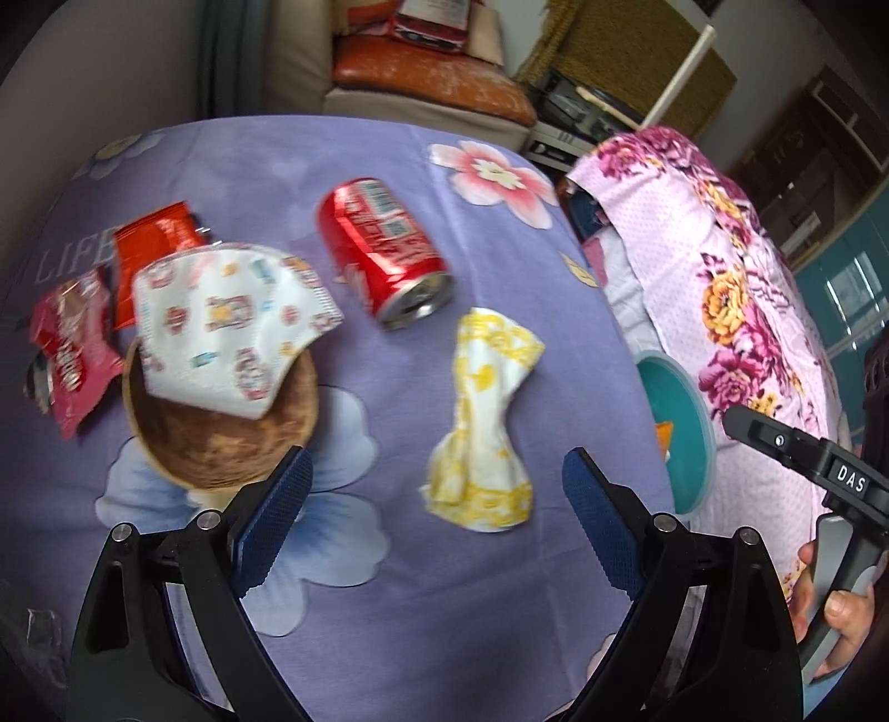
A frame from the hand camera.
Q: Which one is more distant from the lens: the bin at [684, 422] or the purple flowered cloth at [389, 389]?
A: The bin
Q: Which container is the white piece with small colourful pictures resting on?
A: The round brown bowl
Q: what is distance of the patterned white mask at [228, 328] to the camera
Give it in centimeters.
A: 14.5cm
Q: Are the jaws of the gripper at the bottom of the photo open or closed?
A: The gripper is open.
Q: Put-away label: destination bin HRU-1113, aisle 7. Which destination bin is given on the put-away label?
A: The destination bin is HRU-1113.
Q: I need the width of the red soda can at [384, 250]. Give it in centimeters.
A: 5.6cm
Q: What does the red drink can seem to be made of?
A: Thin metal
